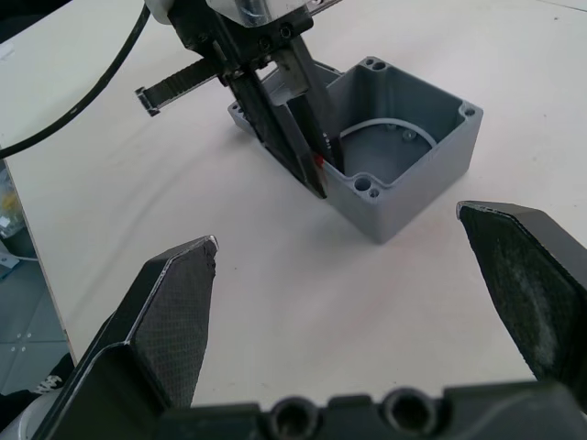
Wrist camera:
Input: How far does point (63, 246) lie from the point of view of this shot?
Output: 23.8 cm
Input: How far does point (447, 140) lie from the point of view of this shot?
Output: 16.6 cm
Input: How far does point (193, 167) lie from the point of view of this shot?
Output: 24.8 cm
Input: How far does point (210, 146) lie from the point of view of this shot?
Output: 25.6 cm
